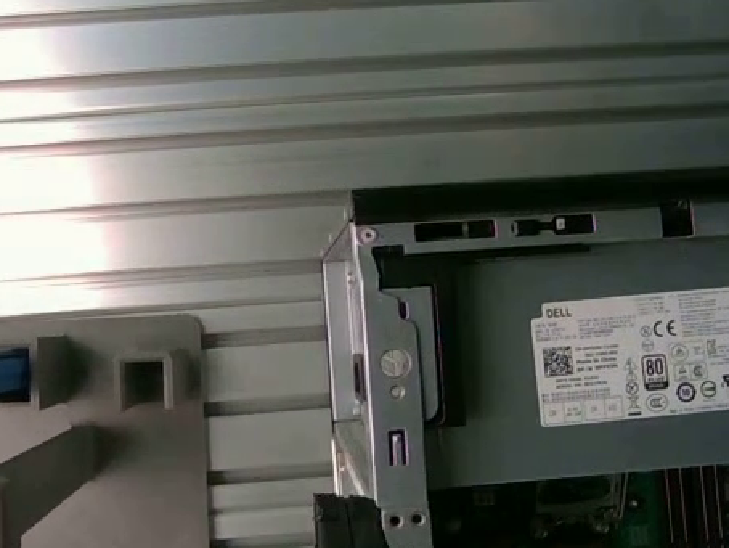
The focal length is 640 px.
**Question:** What's the distance from my viewpoint to the bench at [275, 49]? In m, please.
**Answer:** 0.381 m

**Question:** For point [309, 103] and point [670, 245], how much farther from the camera is the first? In m, please.
**Answer:** 0.150 m

**Question:** How far off is the grey fixture at [114, 516] from whoever took this picture? In m, please.
**Answer:** 0.348 m

**Question:** For this image, determine the depth of point [243, 272]. In m, please.
**Answer:** 0.370 m

**Question:** What distance separates point [175, 256] from the camera? In m, please.
**Answer:** 0.366 m

**Question:** Let me know the depth of point [617, 119]. In m, please.
**Answer:** 0.405 m

**Question:** I'd like to know the distance between the grey fixture at [114, 516] and point [251, 108]. In m, please.
**Answer:** 0.251 m

